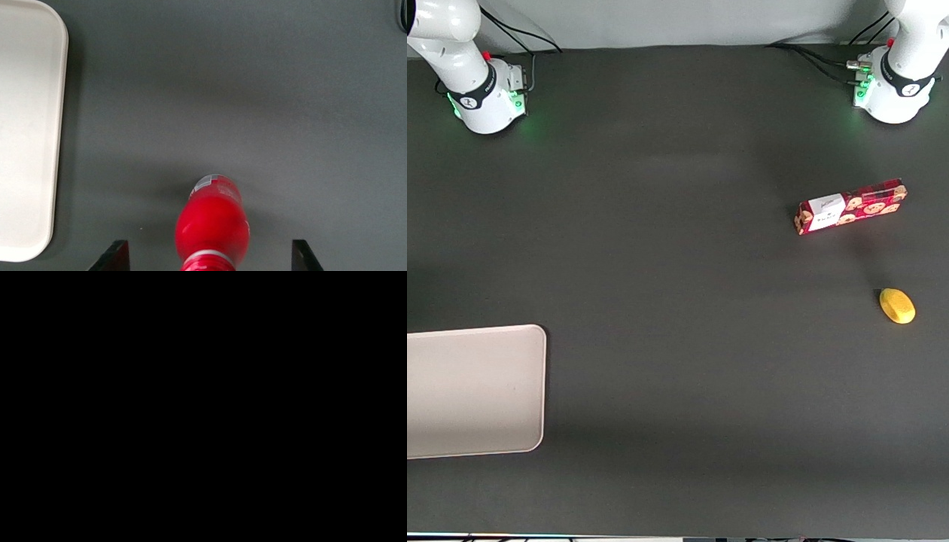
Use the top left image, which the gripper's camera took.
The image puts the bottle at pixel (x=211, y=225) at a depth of 159 millimeters.
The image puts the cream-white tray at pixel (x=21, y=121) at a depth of 278 millimeters.
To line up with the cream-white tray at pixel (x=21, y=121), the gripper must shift left.
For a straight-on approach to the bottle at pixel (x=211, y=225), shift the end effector 2 millimeters right and 9 millimeters up.
